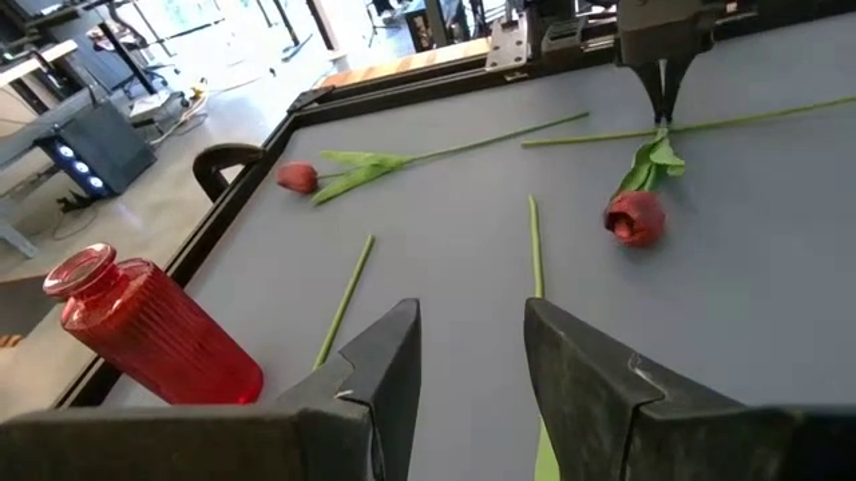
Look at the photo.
- distance camera to the red tulip at x=634, y=219: 28 centimeters
- the green stem at x=369, y=239 depth estimate: 38 centimeters
- the red tulip at x=634, y=219 width, estimated: 4 centimeters
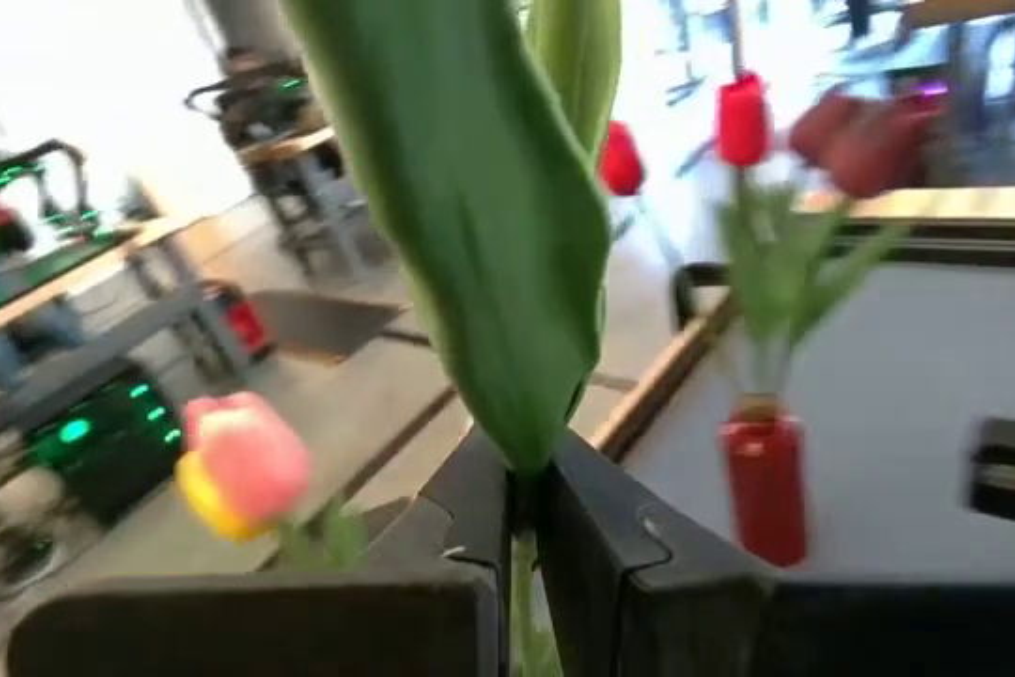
- distance camera to the red vase at x=762, y=439: 40 centimeters
- the red tulip at x=745, y=128 depth estimate: 31 centimeters
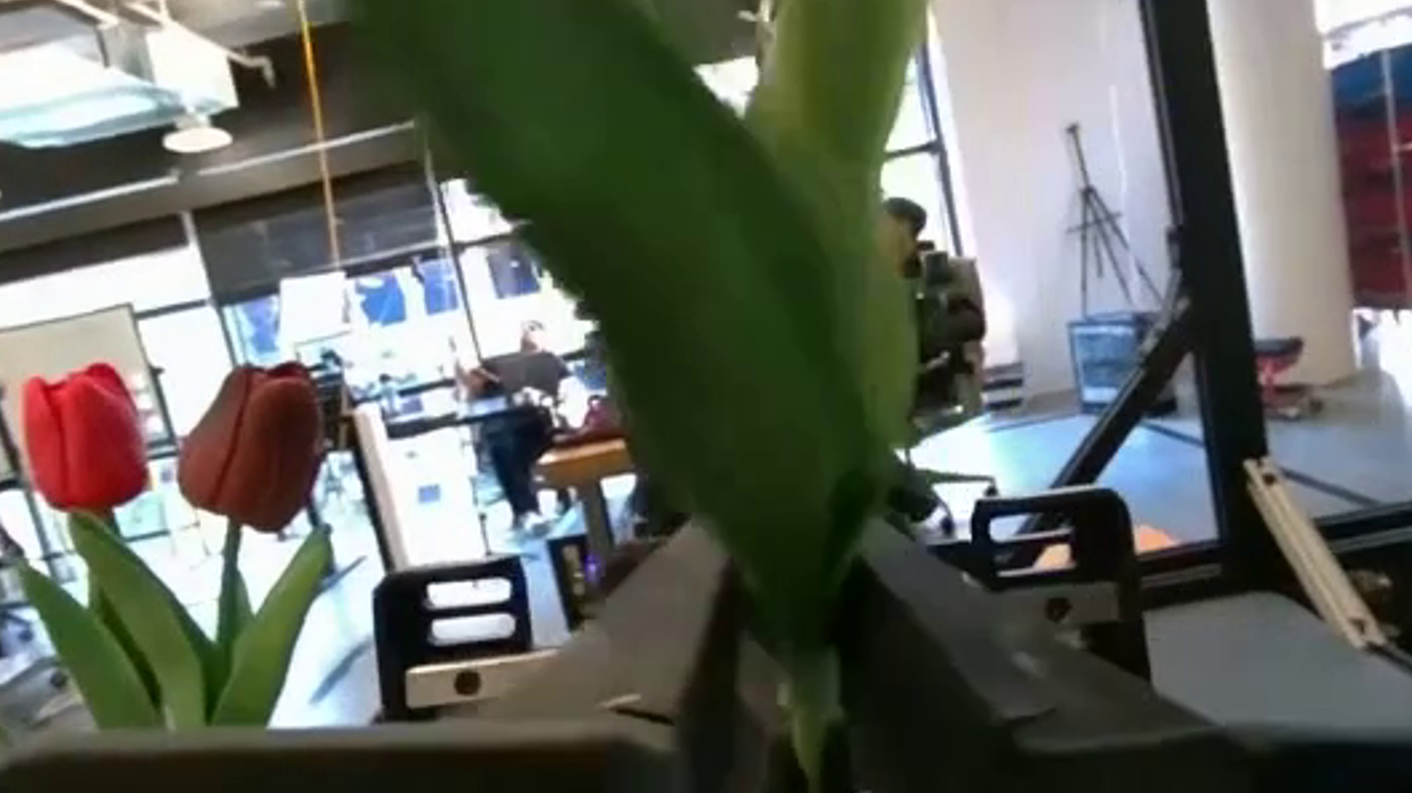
- distance camera to the leaf at x=153, y=618: 25 centimeters
- the red tulip at x=78, y=409 depth estimate: 27 centimeters
